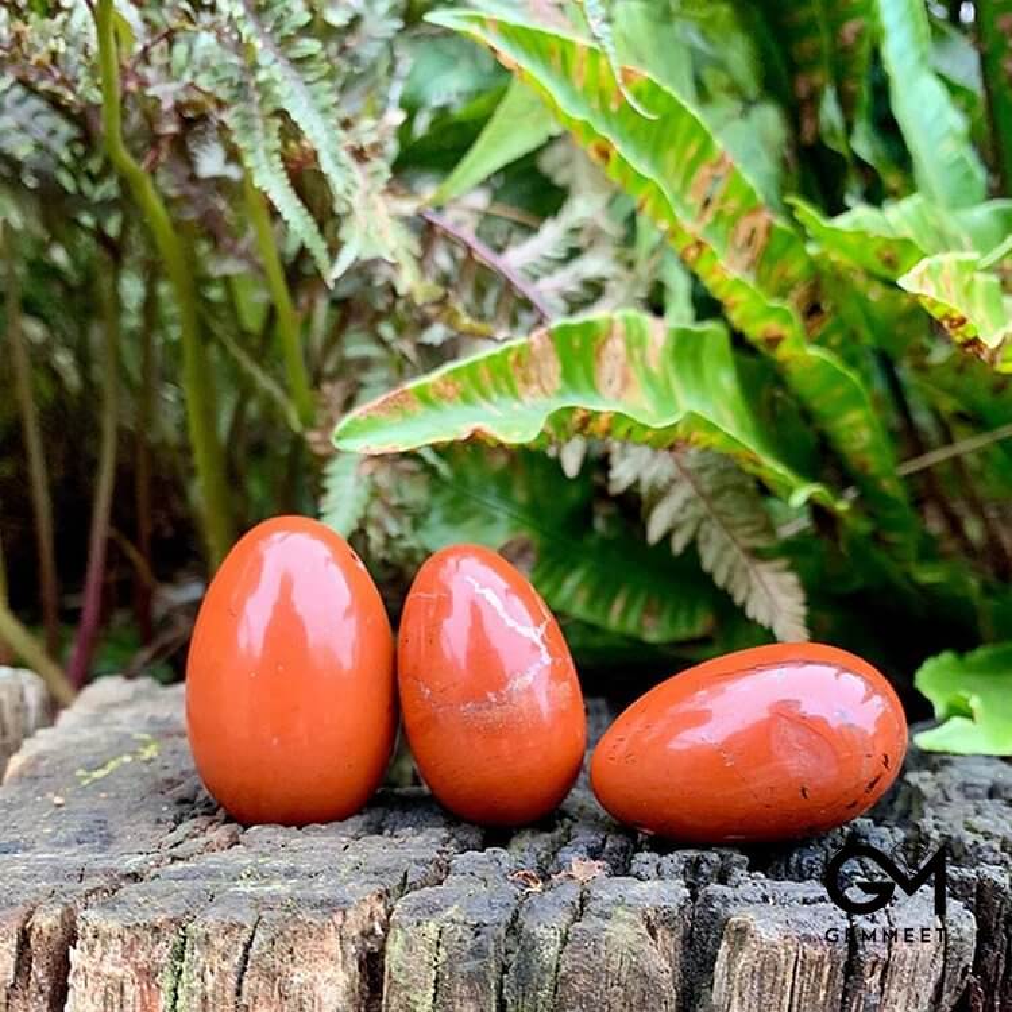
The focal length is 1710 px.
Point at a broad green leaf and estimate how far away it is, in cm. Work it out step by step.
Pixel: (586, 397)
Opposite edges: (351, 413), (744, 397)
Apparent span = √((744 - 351)² + (413 - 397)²) = 393 px
Physical span ≈ 6.6 cm
Depth = focal length × physical span / apparent span = 1710 × 6.6 / 393 = 28.7 cm
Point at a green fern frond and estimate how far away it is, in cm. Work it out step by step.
Pixel: (715, 528)
Opposite edges: (626, 444), (807, 637)
Apparent span = √((807 - 626)² + (637 - 444)²) = 265 px
Physical span ≈ 5.1 cm
Depth = focal length × physical span / apparent span = 1710 × 5.1 / 265 = 32.9 cm
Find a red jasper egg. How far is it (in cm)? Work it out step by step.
Pixel: (753, 746)
Opposite edges: (591, 779), (902, 717)
Apparent span = √((902 - 591)² + (779 - 717)²) = 317 px
Physical span ≈ 4.6 cm
Depth = focal length × physical span / apparent span = 1710 × 4.6 / 317 = 24.8 cm
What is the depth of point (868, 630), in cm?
35.6
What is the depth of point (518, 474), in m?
0.35
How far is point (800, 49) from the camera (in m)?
0.35
